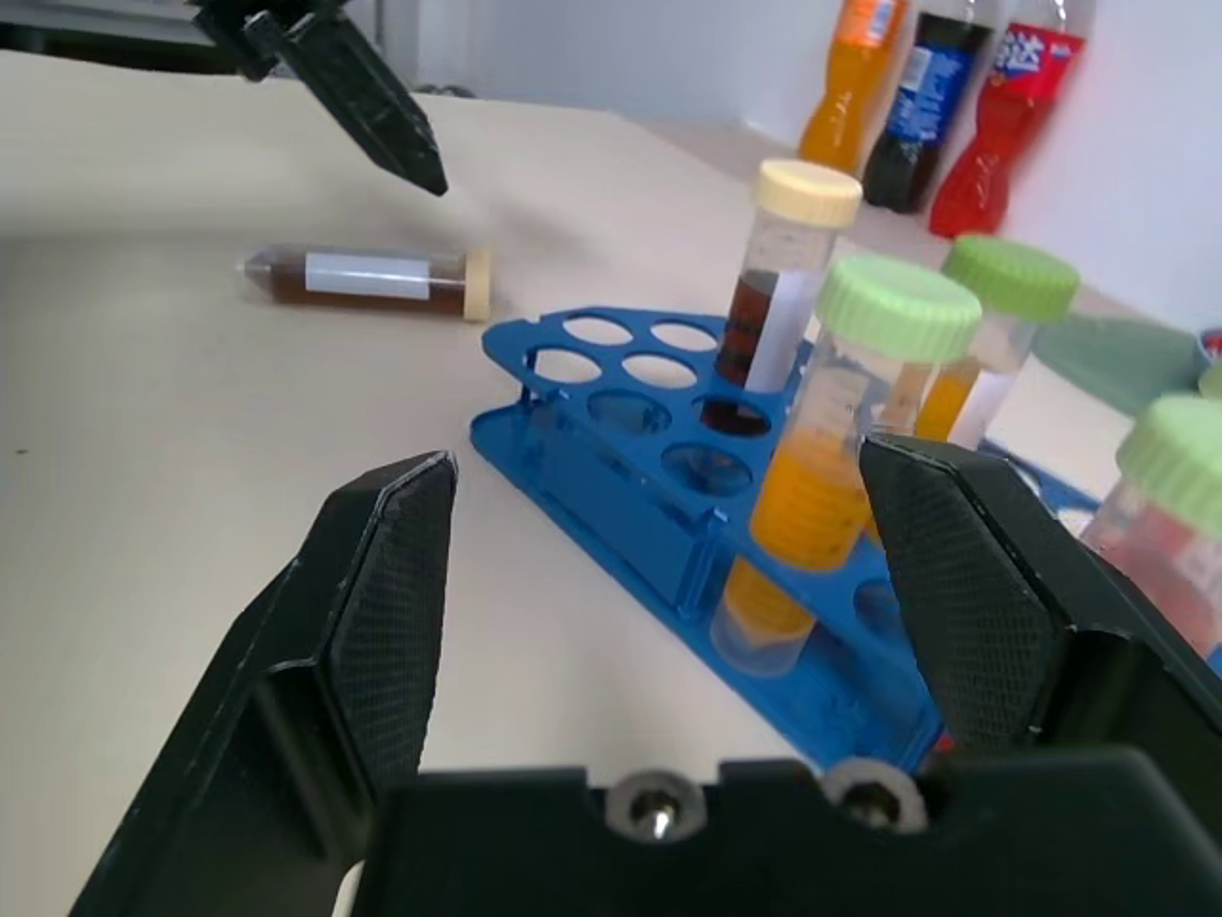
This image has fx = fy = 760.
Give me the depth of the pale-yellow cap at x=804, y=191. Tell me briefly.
Looks like 23.0cm.
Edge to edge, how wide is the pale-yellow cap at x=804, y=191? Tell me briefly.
Close to 3.2cm.
